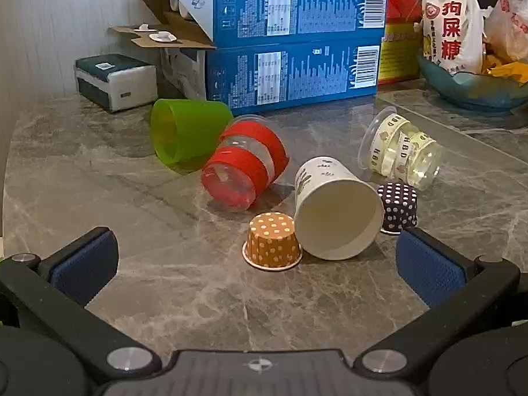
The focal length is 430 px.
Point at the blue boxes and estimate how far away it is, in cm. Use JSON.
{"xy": [291, 35], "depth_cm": 60.9}
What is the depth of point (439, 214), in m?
0.389
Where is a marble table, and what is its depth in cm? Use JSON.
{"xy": [152, 278], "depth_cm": 31.2}
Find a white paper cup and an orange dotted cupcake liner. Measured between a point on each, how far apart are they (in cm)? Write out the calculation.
White paper cup: pixel (337, 208), depth ≈ 32.1 cm
Orange dotted cupcake liner: pixel (272, 241), depth ≈ 31.9 cm
Offset in the image plane ≈ 5.5 cm
Depth offset = 32.1 - 31.9 = 0.2 cm
Straight-line distance = √(offset in the image plane² + depth offset²) = √(5.5² + 0.2²) = 5.5 cm
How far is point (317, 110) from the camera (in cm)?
64.8
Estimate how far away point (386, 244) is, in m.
0.351
